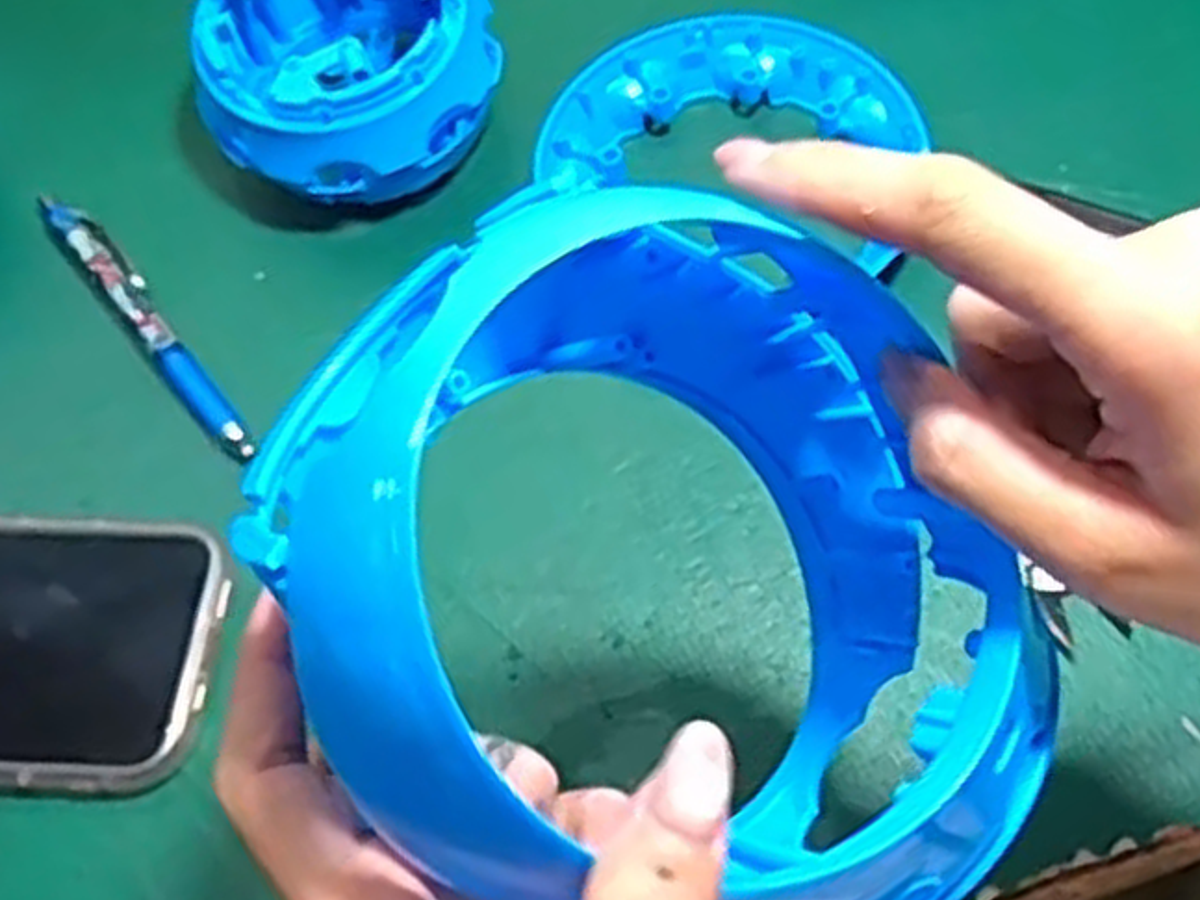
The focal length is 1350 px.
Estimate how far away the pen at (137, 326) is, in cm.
47.4
